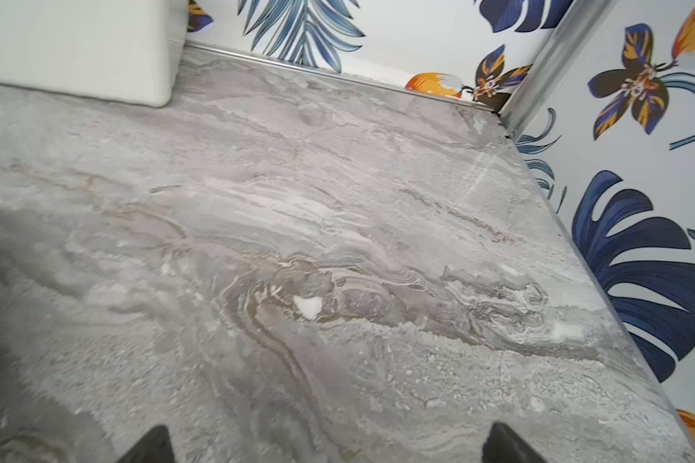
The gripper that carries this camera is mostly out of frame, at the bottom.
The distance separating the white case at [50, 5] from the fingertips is 339 millimetres.
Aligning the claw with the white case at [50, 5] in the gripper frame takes 208 millimetres left and 112 millimetres up.
